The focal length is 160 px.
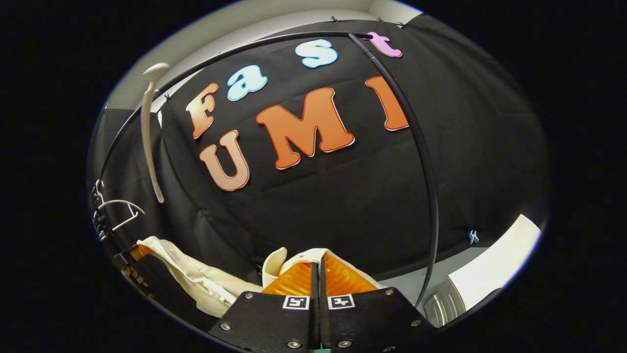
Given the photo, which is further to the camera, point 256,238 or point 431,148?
point 256,238

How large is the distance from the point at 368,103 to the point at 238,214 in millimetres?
1010

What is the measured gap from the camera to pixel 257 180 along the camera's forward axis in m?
0.78

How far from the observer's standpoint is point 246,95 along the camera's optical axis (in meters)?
0.67

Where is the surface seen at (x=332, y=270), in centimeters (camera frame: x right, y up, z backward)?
(1.4, -7.9, -10.3)

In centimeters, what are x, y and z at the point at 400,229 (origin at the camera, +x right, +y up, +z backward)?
(50.2, -32.4, -78.1)

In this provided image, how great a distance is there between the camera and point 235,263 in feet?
2.78

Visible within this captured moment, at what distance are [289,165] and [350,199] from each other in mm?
354

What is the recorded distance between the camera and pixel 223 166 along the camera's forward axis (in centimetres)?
78.3

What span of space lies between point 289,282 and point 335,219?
73.1 centimetres

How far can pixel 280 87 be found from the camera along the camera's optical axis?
2.135ft

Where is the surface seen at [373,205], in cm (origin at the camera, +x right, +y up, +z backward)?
(29.6, -14.5, -75.1)

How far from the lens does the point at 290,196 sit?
30.71 inches

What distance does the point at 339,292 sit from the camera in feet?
0.24

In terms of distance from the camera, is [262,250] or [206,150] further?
[262,250]

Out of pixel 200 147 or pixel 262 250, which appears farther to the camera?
pixel 262 250

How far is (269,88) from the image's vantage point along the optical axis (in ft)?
2.16

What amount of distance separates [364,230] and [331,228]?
0.18 meters

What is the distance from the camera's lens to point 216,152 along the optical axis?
0.77 meters

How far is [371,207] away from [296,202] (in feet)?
1.26

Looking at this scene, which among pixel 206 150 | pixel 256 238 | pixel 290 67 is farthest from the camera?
pixel 256 238

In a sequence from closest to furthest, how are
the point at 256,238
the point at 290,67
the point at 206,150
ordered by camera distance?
the point at 290,67 < the point at 206,150 < the point at 256,238

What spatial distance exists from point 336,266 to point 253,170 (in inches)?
29.45
